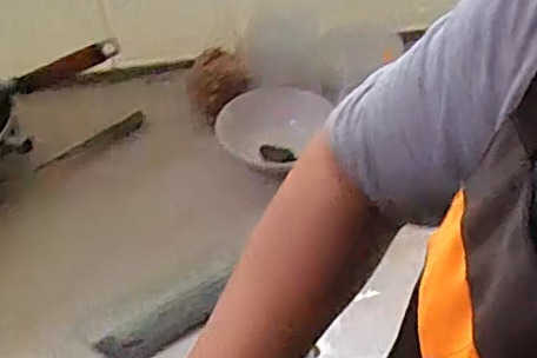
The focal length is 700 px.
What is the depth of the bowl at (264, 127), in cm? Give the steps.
Endpoints: (308, 90), (251, 168)
True size ≈ 11.6 cm
Size in the image = sqrt((308 - 251)^2 + (168 - 90)^2) = 97 px
Distance = focal length * true size / size in the image = 700 * 11.6 / 97 = 83.7 cm
